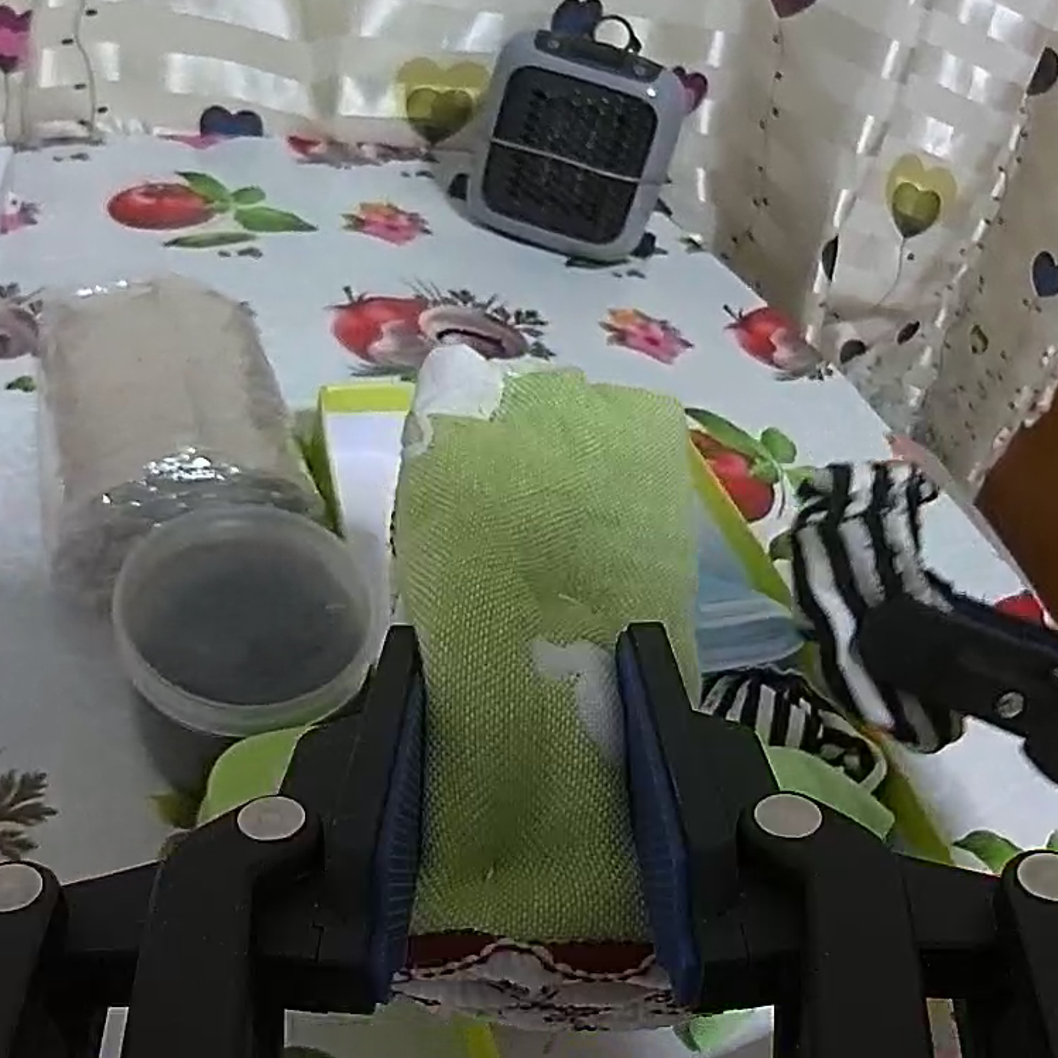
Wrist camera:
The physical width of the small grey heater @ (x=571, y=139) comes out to 0.119 m.
